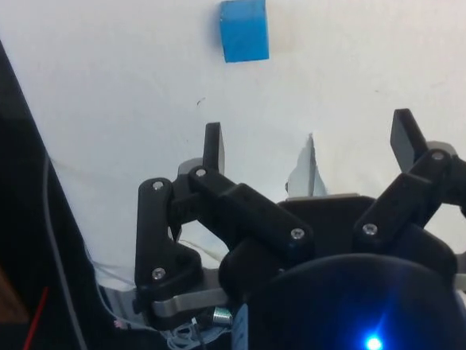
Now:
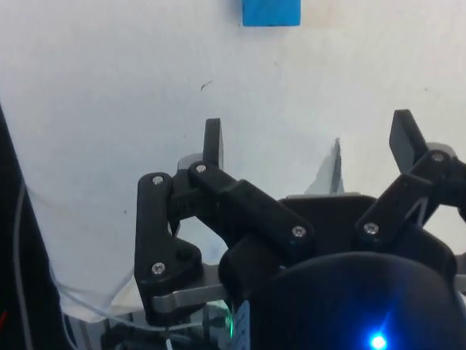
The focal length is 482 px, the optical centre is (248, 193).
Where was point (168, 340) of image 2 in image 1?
hidden
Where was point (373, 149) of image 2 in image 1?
[340, 140]
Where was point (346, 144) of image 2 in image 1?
[317, 137]
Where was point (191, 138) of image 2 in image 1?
[192, 142]
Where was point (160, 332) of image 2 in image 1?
hidden
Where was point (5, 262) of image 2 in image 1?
[40, 244]
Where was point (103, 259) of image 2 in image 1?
[130, 240]
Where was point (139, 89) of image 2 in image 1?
[148, 107]
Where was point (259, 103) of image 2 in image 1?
[245, 111]
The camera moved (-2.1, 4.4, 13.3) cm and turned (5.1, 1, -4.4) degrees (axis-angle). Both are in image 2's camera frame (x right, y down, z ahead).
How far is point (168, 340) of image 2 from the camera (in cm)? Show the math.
Same point in image 1: hidden, so can't triangulate
Estimated depth ≈ 76.7 cm
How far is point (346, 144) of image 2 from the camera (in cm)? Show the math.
Same point in image 1: (317, 137)
Lens distortion: small
Corrected for the turn = (317, 137) rotated by (-5.1, -1, 4.4) degrees = (310, 185)
Parallax in y = 185 - 144 = 41 px
Pixels from centre = 185 - 193 = -8 px
Depth = (focal length · move down - pixels from centre · move ahead) / parallax = (482 · 4.4 - (-8) · 13.3) / 41 = (2120.8 - (-106.4)) / 41 = 2227.2 / 41 = 54.3 cm
